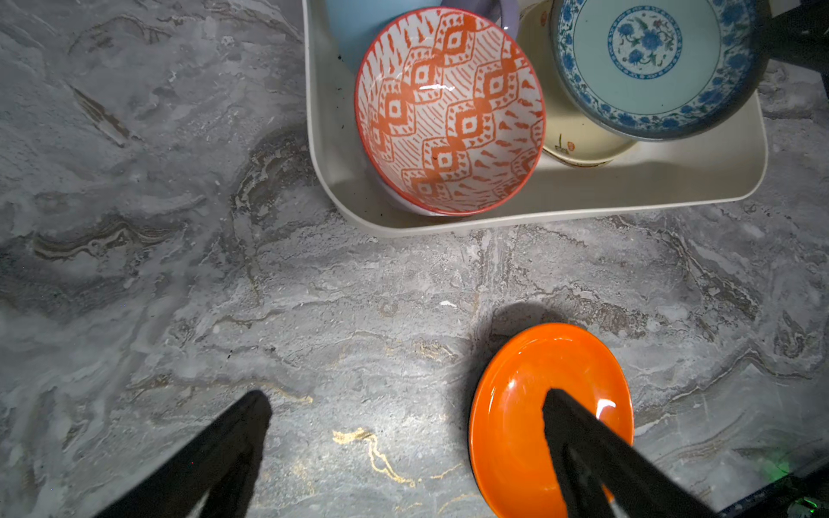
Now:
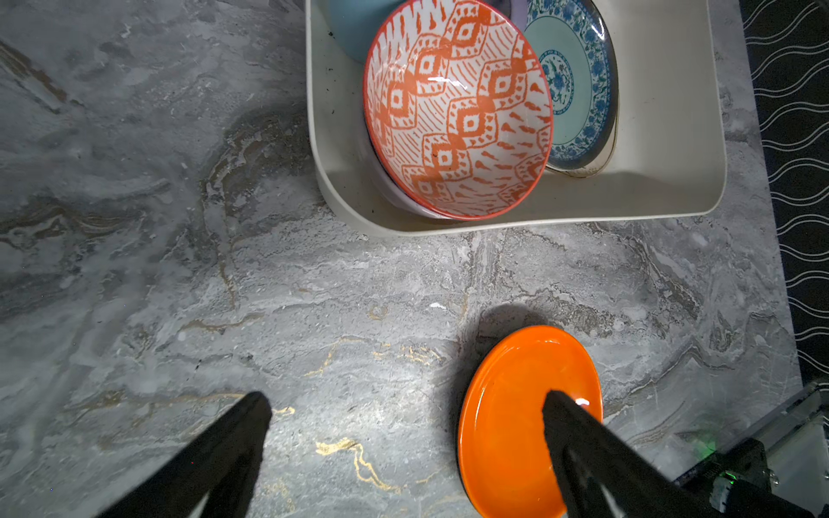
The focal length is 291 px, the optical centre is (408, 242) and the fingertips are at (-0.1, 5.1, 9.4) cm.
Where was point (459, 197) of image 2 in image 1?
[458, 195]
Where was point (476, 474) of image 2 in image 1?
[488, 471]
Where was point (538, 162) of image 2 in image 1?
[532, 155]
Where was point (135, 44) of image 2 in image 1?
[179, 86]
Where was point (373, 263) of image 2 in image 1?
[383, 263]
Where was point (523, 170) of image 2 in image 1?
[517, 165]
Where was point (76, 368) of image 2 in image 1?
[135, 354]
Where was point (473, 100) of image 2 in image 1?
[470, 103]
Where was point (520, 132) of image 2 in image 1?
[515, 129]
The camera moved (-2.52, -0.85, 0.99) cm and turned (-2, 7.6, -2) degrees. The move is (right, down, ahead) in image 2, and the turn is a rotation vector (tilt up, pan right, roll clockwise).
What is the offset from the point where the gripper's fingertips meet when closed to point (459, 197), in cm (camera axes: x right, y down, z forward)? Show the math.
Same point in image 1: (458, 195)
Lens distortion: small
Without the rotation = (458, 195) rotated by (2, -7.6, 2) degrees = (421, 186)
Disparity in x = 421 - 459 = -38 px
Pixels from centre = 421 - 408 = 13 px
Depth = (focal length * move right - pixels from centre * move ahead) / disparity = (291 * (-2.52) - 13 * 0.99) / (-38) = (-733.32 - 12.87) / (-38) = -746.19 / (-38) = 19.6 cm
Right of the camera = (x - centre x) * depth / focal length = (459 - 408) * 19.6 / 291 = 3.4 cm
Down from the camera = (y - centre y) * depth / focal length = (197 - 242) * 19.6 / 291 = -3.0 cm
Offset = (right, down, depth) - fingertips = (3.4, -3.0, 19.6) - (-0.1, 5.1, 9.4) = (3.5, -8.1, 10.2) cm
Between the fingers? no
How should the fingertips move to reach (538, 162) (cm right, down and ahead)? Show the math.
Same point in image 1: (532, 155)
Lens distortion: small
Without the rotation = (532, 155) rotated by (2, -7.6, 2) degrees = (493, 152)
Disparity in x = 493 - 538 = -45 px
Pixels from centre = 493 - 408 = 85 px
Depth = (focal length * move right - pixels from centre * move ahead) / disparity = (291 * (-2.52) - 85 * 0.99) / (-45) = (-733.32 - 84.15) / (-45) = -817.47 / (-45) = 18.2 cm
Right of the camera ≈ 8.2 cm
Down from the camera ≈ -4.7 cm
Offset = (right, down, depth) - fingertips = (8.2, -4.7, 18.2) - (-0.1, 5.1, 9.4) = (8.3, -9.8, 8.8) cm
Between the fingers? no
